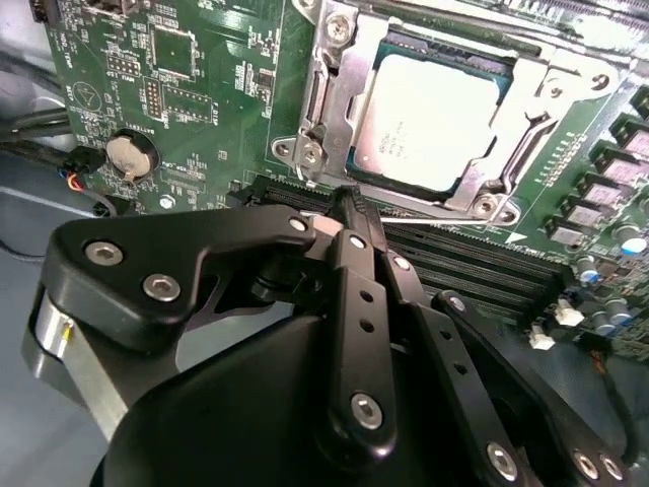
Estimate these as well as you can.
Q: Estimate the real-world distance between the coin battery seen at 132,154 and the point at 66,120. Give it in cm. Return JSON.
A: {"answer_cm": 4.7}
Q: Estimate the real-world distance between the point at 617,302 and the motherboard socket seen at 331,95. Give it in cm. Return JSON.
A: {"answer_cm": 15.7}
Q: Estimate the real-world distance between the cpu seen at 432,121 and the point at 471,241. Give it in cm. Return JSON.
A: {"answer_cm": 6.3}
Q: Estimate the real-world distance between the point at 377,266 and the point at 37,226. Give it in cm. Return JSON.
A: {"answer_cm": 17.0}
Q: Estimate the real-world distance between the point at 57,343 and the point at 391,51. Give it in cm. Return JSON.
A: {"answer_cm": 11.6}
